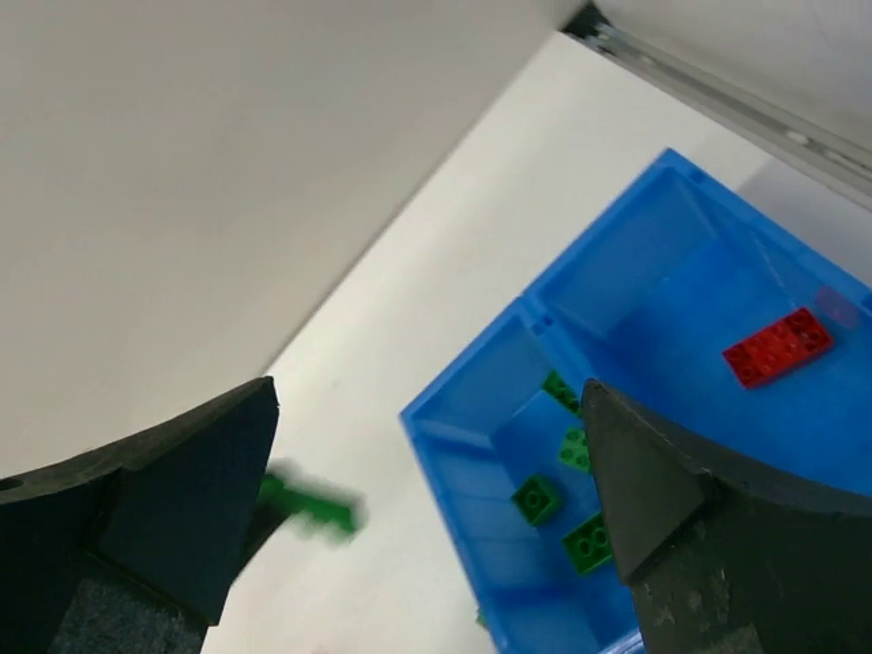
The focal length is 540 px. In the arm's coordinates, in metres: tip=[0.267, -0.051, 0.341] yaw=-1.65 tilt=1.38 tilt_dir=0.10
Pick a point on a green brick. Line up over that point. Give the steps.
Green brick: pixel (537, 500)
Where the gripper would land: (753, 502)
Error right in the image ≈ -0.159 m
Error up in the image ≈ 0.011 m
Image right, in the arm's axes = (cos(yaw), sin(yaw)) = (cos(-1.65), sin(-1.65)) = (-0.079, -0.997)
Image up, in the arm's axes = (-sin(yaw), cos(yaw)) = (0.997, -0.079)
Move = error right × image right + error up × image up = -0.159 × (-0.079, -0.997) + 0.011 × (0.997, -0.079) = (0.024, 0.158) m
Target = tip + move = (0.267, -0.051) + (0.024, 0.158) = (0.291, 0.107) m
Length of the move = √(0.024² + 0.158²) = 0.160 m
Lined up already (within 0.02 m)? 0.160 ≥ 0.02, so no
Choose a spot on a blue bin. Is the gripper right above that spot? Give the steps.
Blue bin: pixel (679, 271)
Where the gripper would land: (753, 502)
Error right in the image ≈ -0.017 m
Error up in the image ≈ 0.190 m
Image right, in the arm's axes = (cos(yaw), sin(yaw)) = (cos(-1.65), sin(-1.65)) = (-0.079, -0.997)
Image up, in the arm's axes = (-sin(yaw), cos(yaw)) = (0.997, -0.079)
Move = error right × image right + error up × image up = -0.017 × (-0.079, -0.997) + 0.190 × (0.997, -0.079) = (0.191, 0.002) m
Target = tip + move = (0.267, -0.051) + (0.191, 0.002) = (0.458, -0.049) m
Length of the move = √(0.191² + 0.002²) = 0.191 m
Lined up (within 0.02 m)? 0.191 ≥ 0.02, so no
